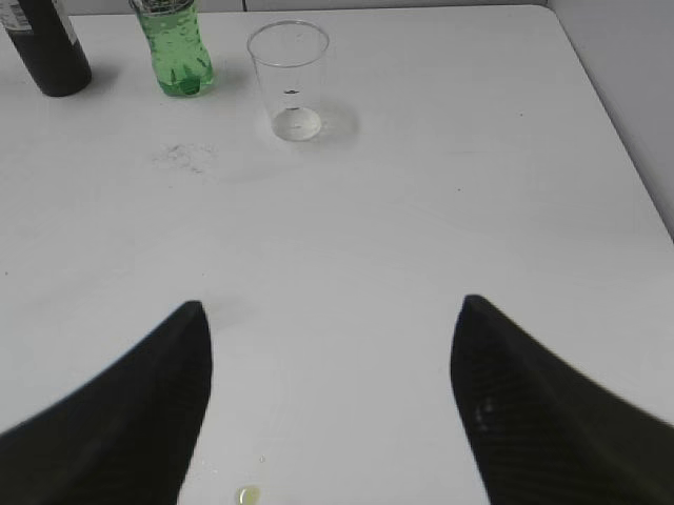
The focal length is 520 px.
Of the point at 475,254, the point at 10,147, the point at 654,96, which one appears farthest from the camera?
the point at 10,147

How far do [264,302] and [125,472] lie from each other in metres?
0.324

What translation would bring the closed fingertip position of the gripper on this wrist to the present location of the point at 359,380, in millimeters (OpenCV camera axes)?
(15, 75, 231)

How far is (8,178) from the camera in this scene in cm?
48.7

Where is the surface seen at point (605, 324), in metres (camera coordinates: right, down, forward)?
(0.190, 0.065, 0.373)

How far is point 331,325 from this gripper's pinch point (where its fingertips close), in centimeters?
26.1

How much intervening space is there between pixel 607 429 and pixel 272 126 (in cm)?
47.7

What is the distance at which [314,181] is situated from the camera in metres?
0.470

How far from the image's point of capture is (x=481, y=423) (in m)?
0.106

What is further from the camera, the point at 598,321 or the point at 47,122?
the point at 47,122

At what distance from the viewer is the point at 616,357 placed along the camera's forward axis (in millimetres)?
358

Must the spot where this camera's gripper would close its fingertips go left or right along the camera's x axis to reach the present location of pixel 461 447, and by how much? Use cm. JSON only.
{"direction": "right", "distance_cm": 7.7}

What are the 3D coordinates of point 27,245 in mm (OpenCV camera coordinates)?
(-260, 10, 435)

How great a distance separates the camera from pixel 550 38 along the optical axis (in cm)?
59.5

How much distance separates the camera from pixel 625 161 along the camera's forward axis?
47.1 centimetres

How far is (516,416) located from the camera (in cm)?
9.0

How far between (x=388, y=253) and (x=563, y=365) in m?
0.326

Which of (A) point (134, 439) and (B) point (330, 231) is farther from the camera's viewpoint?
(B) point (330, 231)

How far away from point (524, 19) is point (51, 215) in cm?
55.6

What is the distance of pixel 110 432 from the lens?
0.069m

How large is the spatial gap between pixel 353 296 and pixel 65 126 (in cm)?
35.7

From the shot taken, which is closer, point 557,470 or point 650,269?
point 557,470

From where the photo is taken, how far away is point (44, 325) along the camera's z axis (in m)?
0.387

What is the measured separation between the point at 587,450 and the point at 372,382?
293 mm

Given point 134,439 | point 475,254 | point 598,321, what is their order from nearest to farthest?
point 134,439
point 598,321
point 475,254

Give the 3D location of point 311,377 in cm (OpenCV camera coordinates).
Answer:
(-1.9, 9.9, 35.5)

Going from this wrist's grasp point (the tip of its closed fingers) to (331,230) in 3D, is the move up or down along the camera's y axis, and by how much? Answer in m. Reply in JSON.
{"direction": "up", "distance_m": 0.028}
